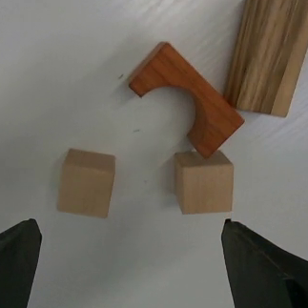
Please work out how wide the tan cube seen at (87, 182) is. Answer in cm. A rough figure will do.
3 cm.
